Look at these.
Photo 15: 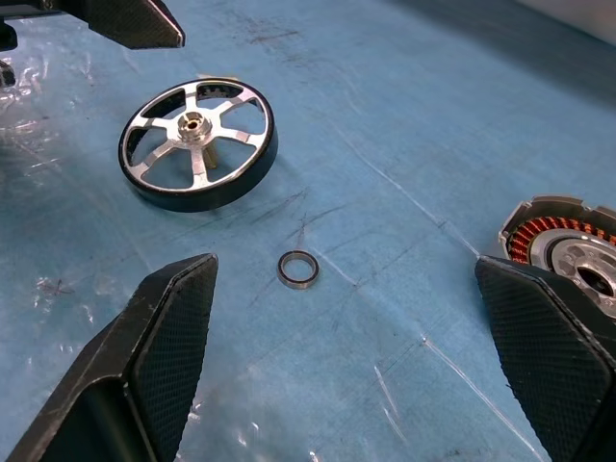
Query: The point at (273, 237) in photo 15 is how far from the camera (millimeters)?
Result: 194 mm.
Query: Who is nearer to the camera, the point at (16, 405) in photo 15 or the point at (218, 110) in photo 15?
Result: The point at (16, 405) in photo 15.
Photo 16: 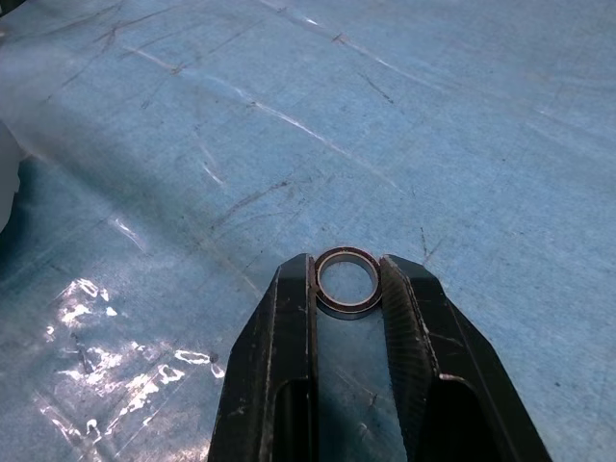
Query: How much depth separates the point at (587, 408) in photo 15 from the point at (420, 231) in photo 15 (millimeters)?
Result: 149 mm.
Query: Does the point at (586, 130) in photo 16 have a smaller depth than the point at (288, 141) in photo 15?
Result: Yes.
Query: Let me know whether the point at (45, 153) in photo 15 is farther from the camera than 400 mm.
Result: No.
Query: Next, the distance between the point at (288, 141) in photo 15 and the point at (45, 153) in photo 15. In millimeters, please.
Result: 142 mm.
